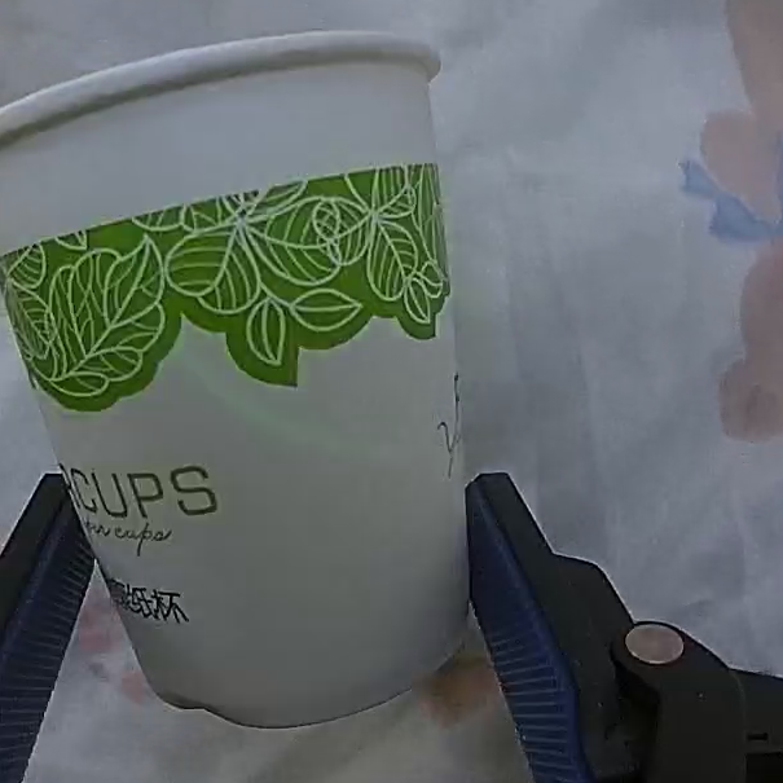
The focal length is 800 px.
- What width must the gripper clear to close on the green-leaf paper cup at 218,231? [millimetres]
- 51 mm.
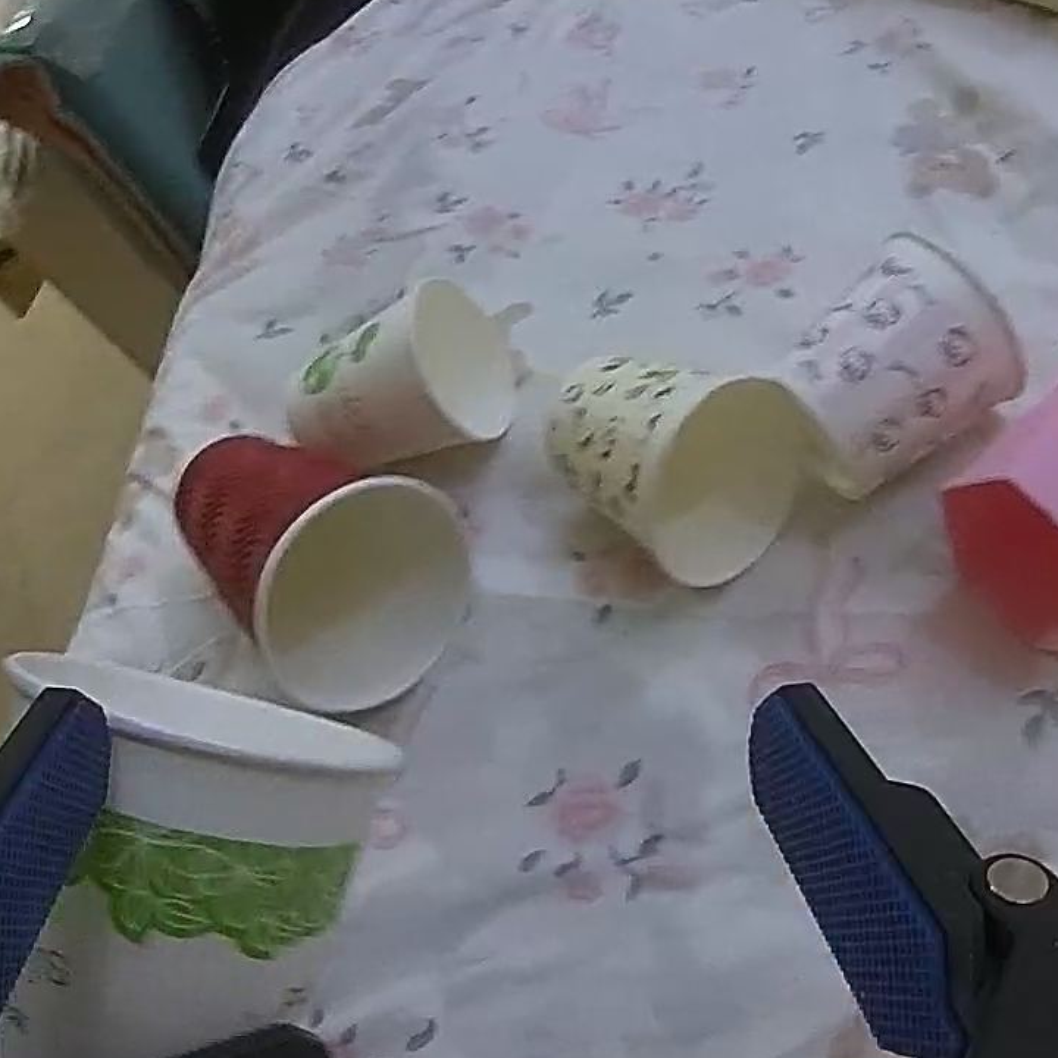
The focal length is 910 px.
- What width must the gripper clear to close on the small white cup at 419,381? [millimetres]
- 59 mm.
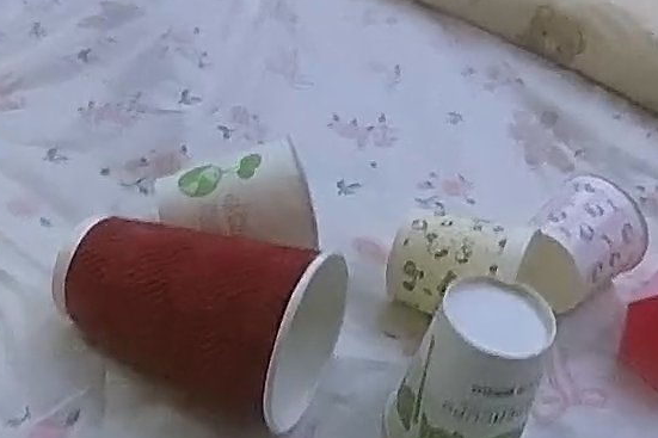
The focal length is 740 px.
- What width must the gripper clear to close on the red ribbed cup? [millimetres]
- 73 mm.
